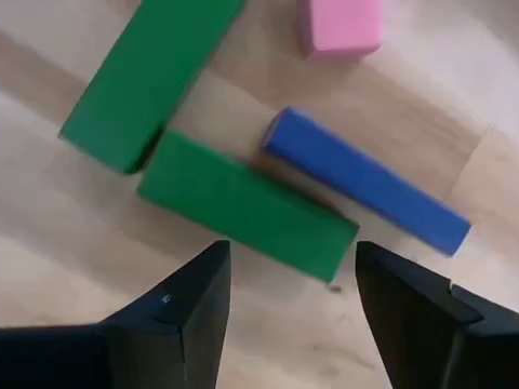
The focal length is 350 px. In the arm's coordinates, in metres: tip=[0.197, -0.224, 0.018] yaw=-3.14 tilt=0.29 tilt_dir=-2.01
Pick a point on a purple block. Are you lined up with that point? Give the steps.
Purple block: pixel (364, 195)
Going straight down, the gripper lands at: (291, 240)
Error right in the image ≈ 0.025 m
Error up in the image ≈ 0.017 m
Image right, in the arm's axes = (cos(yaw), sin(yaw)) = (cos(-3.14), sin(-3.14)) = (-1.000, -0.002)
Image up, in the arm's axes = (-sin(yaw), cos(yaw)) = (0.002, -1.000)
Move = error right * image right + error up * image up = 0.025 * (-1.000, -0.002) + 0.017 * (0.002, -1.000) = (-0.025, -0.017) m
Target = tip + move = (0.197, -0.224) + (-0.025, -0.017) = (0.172, -0.241) m
Distance to move = sqrt((-0.025)^2 + (-0.017)^2) = 0.030 m
Lined up (within 0.02 m)? 0.030 >= 0.02, so no
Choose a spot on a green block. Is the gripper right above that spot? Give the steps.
Green block: pixel (244, 205)
Going straight down, the gripper lands at: (291, 240)
Error right in the image ≈ -0.017 m
Error up in the image ≈ 0.013 m
Image right, in the arm's axes = (cos(yaw), sin(yaw)) = (cos(-3.14), sin(-3.14)) = (-1.000, -0.002)
Image up, in the arm's axes = (-sin(yaw), cos(yaw)) = (0.002, -1.000)
Move = error right * image right + error up * image up = -0.017 * (-1.000, -0.002) + 0.013 * (0.002, -1.000) = (0.017, -0.013) m
Target = tip + move = (0.197, -0.224) + (0.017, -0.013) = (0.214, -0.237) m
Distance to move = sqrt(0.017^2 + (-0.013)^2) = 0.021 m
Lined up (within 0.02 m)? 0.021 >= 0.02, so no
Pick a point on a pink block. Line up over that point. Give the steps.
Pink block: pixel (341, 25)
Going straight down, the gripper lands at: (291, 240)
Error right in the image ≈ 0.017 m
Error up in the image ≈ 0.077 m
Image right, in the arm's axes = (cos(yaw), sin(yaw)) = (cos(-3.14), sin(-3.14)) = (-1.000, -0.002)
Image up, in the arm's axes = (-sin(yaw), cos(yaw)) = (0.002, -1.000)
Move = error right * image right + error up * image up = 0.017 * (-1.000, -0.002) + 0.077 * (0.002, -1.000) = (-0.017, -0.077) m
Target = tip + move = (0.197, -0.224) + (-0.017, -0.077) = (0.180, -0.301) m
Distance to move = sqrt((-0.017)^2 + (-0.077)^2) = 0.079 m
Lined up to begin with (within 0.02 m)? 0.079 >= 0.02, so no
